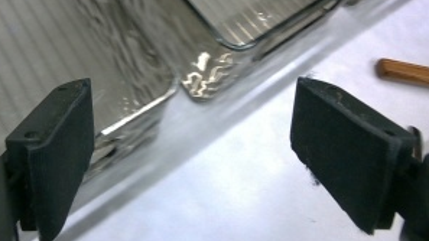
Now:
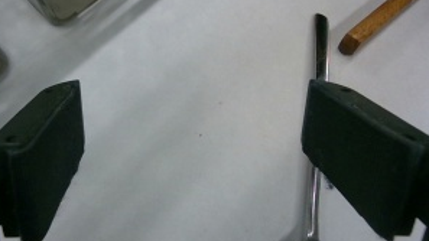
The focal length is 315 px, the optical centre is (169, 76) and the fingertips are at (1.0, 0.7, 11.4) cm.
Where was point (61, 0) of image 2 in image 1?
[211, 85]
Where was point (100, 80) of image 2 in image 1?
[230, 157]
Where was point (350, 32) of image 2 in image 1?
out of view
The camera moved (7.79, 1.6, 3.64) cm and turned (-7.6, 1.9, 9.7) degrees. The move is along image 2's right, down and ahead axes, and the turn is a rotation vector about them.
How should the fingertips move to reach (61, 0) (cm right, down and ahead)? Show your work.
Same point in image 1: (211, 85)
Lens distortion: small
With the camera's turn undone = (211, 85) rotated by (7.6, -1.9, -9.7) degrees = (198, 37)
Disparity in x = 198 - 61 = 137 px
Pixels from centre = 198 - 169 = 29 px
Depth = (focal length * move right - pixels from centre * move ahead) / disparity = (315 * 7.79 - 29 * 3.64) / 137 = (2453.85 - 105.56) / 137 = 2348.29 / 137 = 17.1 cm
Right of the camera = (x - centre x) * depth / focal length = (61 - 169) * 17.1 / 315 = -5.9 cm
Down from the camera = (y - centre y) * depth / focal length = (0 - 76) * 17.1 / 315 = -4.1 cm
From the fingertips = (right, down, depth) - fingertips = (-5.9, -4.1, 17.1) - (1.0, 0.7, 11.4) = (-6.9, -4.8, 5.7) cm
Between the fingers? no
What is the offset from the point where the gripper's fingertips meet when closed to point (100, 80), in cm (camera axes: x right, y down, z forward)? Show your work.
Same point in image 1: (230, 157)
Lens distortion: small
With the camera's turn undone = (230, 157) rotated by (7.6, -1.9, -9.7) degrees = (227, 103)
Disparity in x = 227 - 100 = 127 px
Pixels from centre = 227 - 169 = 58 px
Depth = (focal length * move right - pixels from centre * move ahead) / disparity = (315 * 7.79 - 58 * 3.64) / 127 = (2453.85 - 211.12) / 127 = 2242.73 / 127 = 17.7 cm
Right of the camera = (x - centre x) * depth / focal length = (100 - 169) * 17.7 / 315 = -3.9 cm
Down from the camera = (y - centre y) * depth / focal length = (80 - 76) * 17.7 / 315 = 0.2 cm
From the fingertips = (right, down, depth) - fingertips = (-3.9, 0.2, 17.7) - (1.0, 0.7, 11.4) = (-4.9, -0.5, 6.3) cm
Between the fingers? no
